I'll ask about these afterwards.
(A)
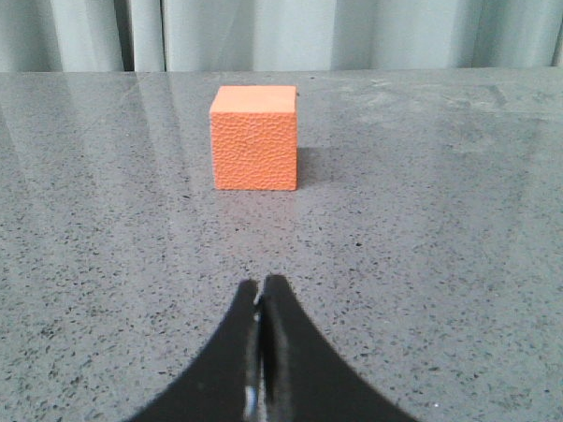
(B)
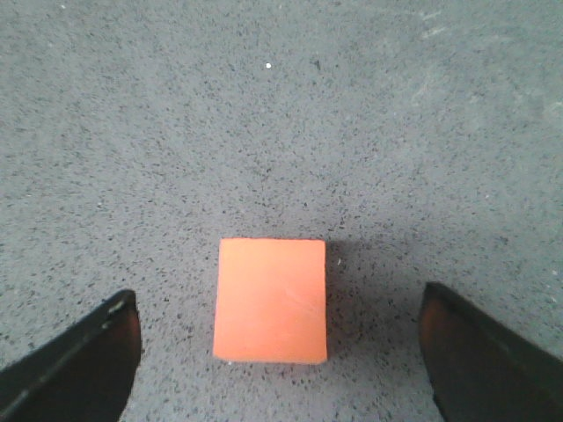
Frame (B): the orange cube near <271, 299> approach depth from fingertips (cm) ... 10.1
